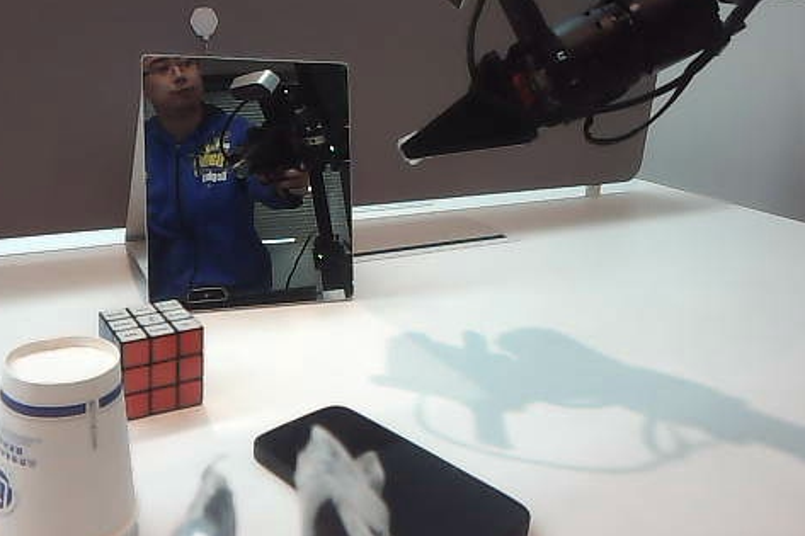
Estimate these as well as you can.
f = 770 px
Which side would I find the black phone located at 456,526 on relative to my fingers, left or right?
Right!
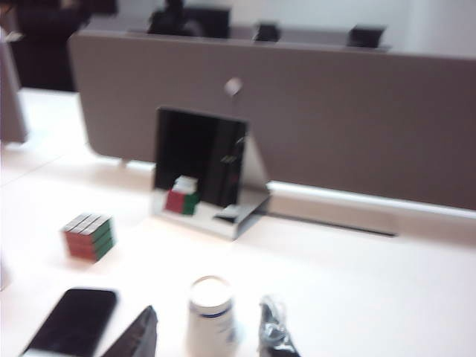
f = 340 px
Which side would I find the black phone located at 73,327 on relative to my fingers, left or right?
Left!
